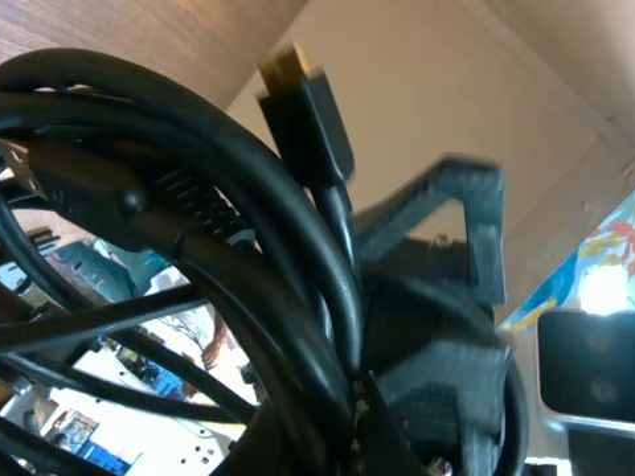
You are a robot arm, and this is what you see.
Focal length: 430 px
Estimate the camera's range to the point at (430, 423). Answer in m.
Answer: 0.141 meters
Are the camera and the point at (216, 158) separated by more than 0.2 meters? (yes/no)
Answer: no
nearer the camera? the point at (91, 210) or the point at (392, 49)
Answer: the point at (91, 210)
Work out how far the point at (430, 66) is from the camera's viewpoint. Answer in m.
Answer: 0.855 meters
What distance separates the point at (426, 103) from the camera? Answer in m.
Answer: 0.875 meters
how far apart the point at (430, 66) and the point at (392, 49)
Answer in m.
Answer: 0.084 meters
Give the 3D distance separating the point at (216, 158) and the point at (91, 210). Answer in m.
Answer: 0.028 meters
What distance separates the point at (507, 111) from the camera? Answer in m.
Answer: 0.871 meters
